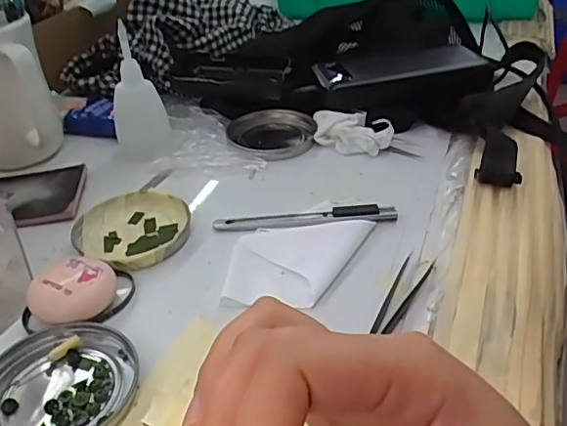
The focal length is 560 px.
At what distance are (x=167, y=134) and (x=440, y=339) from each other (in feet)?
0.953

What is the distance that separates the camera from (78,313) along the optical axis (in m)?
0.316

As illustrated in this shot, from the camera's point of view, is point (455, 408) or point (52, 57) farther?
point (52, 57)

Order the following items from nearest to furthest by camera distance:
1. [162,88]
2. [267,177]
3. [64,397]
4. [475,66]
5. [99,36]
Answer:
[64,397]
[267,177]
[475,66]
[162,88]
[99,36]

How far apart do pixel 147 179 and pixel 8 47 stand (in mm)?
139

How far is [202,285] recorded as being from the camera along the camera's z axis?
34.9 cm

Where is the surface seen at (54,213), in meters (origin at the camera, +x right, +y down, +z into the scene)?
(-0.167, 0.000, 0.410)

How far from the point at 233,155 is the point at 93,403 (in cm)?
24.1

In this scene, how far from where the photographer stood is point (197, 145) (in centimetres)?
48.3

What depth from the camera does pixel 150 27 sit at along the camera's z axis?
53.2 centimetres

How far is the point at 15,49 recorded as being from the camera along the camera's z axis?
416mm

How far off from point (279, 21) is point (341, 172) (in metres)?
0.318

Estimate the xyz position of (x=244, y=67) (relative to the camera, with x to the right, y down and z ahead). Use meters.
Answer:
(-0.037, -0.137, 0.533)

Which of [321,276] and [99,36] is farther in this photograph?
[99,36]

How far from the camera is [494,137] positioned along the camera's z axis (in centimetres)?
42.3

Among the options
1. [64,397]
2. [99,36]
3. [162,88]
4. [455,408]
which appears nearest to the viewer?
[455,408]

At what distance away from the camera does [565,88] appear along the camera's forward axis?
6.338 ft

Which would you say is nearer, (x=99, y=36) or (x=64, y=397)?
(x=64, y=397)

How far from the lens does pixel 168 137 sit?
48.4 centimetres

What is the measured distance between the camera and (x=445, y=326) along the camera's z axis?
30.9cm

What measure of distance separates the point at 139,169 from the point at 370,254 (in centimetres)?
21.6

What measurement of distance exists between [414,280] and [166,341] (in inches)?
5.94

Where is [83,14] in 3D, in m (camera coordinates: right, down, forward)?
(-0.214, -0.213, 0.602)
